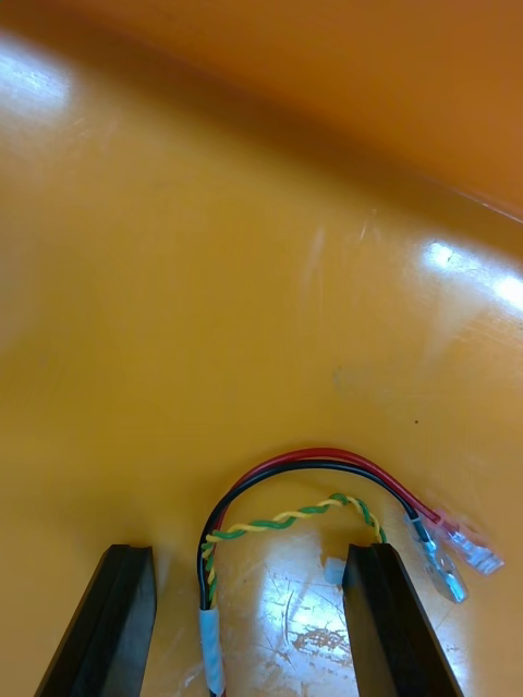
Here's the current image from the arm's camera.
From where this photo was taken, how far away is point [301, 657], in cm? Estimated at 11.0 centimetres.
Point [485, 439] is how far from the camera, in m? The camera is 0.098 metres from point [485, 439].
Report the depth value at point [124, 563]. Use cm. 9.1 centimetres, roughly.
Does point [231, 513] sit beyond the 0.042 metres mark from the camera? yes
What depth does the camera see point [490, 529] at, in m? Depth: 0.103 metres.
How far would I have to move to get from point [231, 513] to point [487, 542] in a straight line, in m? That's roughly 0.063 metres.
